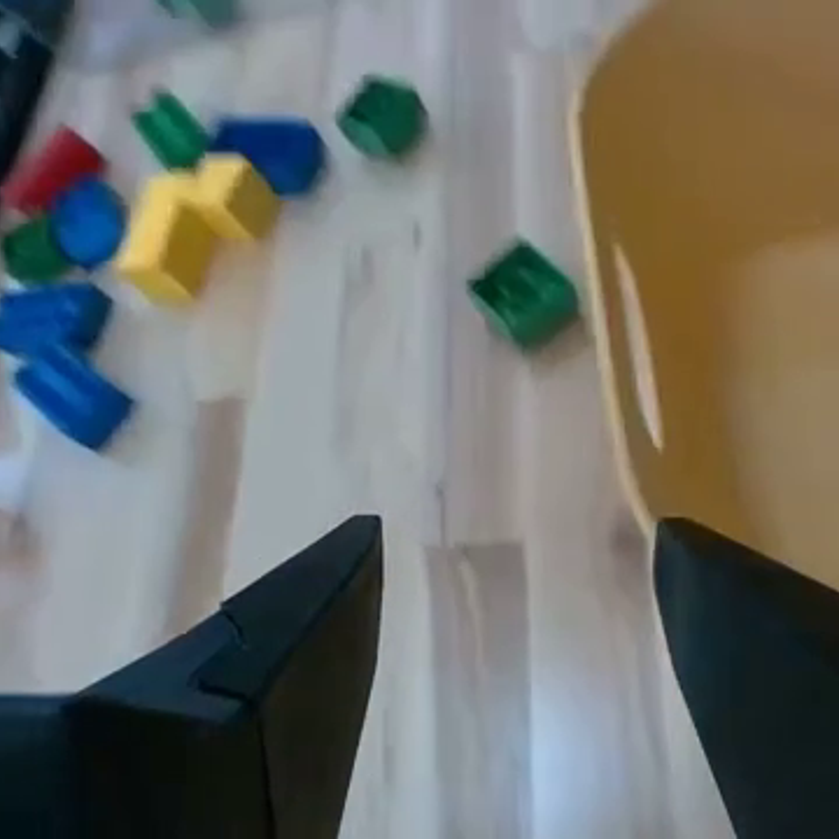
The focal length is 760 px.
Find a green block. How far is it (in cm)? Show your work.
Location: (523, 292)
Opposite edges: (494, 262), (556, 331)
Size in the image = √((556 − 494)² + (331 − 262)²) = 93 px
True size ≈ 3.9 cm
Distance = focal length × true size / size in the image = 760 × 3.9 / 93 = 31.9 cm
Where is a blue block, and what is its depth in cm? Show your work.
Location: (278, 140)
Opposite edges: (257, 169), (290, 118)
Size in the image = √((290 − 257)² + (169 − 118)²) = 61 px
True size ≈ 3.2 cm
Distance = focal length × true size / size in the image = 760 × 3.2 / 61 = 39.9 cm
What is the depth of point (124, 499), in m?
0.352
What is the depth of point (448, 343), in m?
0.327
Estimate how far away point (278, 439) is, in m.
0.336
